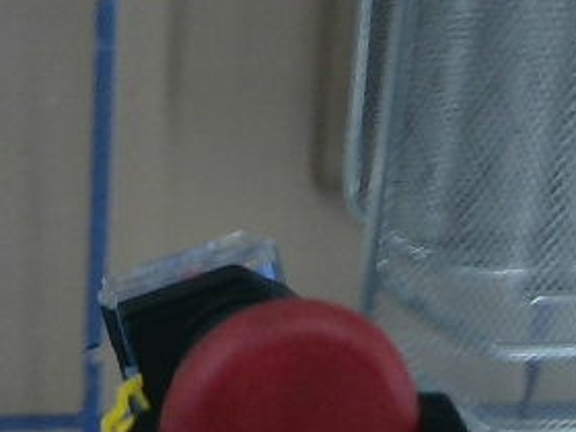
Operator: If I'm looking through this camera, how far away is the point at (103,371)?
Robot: 0.507m.
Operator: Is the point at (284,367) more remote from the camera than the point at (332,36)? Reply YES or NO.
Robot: NO.
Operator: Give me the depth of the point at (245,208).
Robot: 0.488m.
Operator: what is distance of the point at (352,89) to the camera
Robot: 0.473m.
